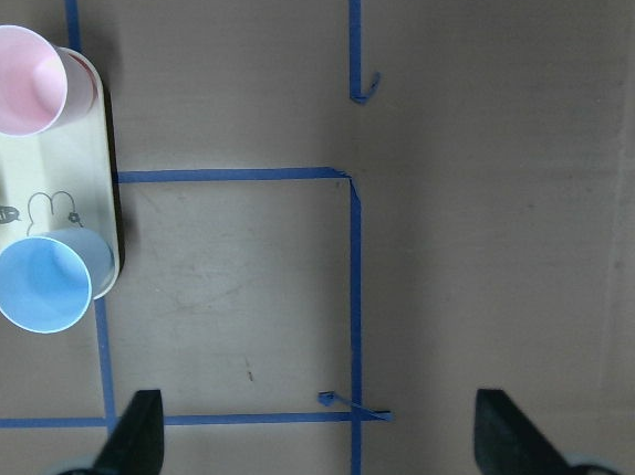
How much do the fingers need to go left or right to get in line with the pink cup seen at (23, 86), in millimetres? It's 236 mm to the left.
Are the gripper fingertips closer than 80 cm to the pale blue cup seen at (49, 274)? yes
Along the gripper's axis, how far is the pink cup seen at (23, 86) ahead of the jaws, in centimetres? Something like 29.1 cm.
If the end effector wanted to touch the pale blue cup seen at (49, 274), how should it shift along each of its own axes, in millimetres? It's 223 mm to the left, 29 mm down and 293 mm forward.
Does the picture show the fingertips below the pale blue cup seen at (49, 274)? Yes.
